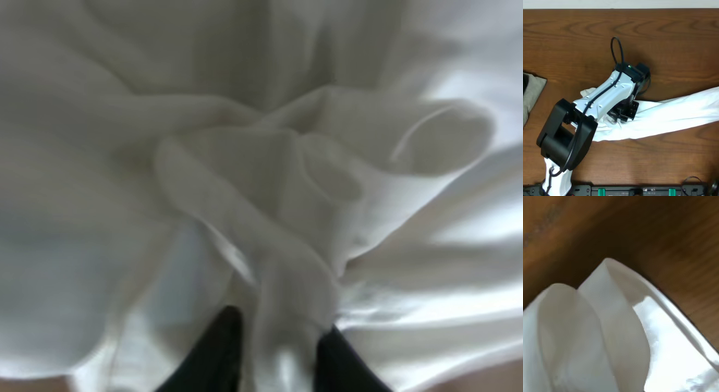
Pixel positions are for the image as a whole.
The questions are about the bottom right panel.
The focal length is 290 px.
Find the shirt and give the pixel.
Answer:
(548,380)

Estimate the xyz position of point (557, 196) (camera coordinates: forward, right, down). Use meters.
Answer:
(0.176, -0.038, -0.058)

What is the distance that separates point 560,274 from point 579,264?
0.044ft

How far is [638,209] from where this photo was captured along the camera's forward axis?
0.546ft

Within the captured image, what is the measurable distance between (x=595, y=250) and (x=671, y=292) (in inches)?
2.00

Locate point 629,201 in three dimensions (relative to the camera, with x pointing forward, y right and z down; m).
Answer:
(0.168, 0.005, -0.052)

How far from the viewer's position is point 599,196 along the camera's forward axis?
171 millimetres

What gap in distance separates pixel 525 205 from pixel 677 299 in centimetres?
10.8

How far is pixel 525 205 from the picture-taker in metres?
0.180

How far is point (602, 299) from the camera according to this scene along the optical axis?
0.533ft

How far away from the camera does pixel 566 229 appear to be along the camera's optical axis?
176mm

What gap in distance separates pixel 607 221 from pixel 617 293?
0.043m

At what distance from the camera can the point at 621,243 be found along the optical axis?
170 mm

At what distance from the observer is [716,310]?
0.161 meters

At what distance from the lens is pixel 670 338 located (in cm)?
16.3
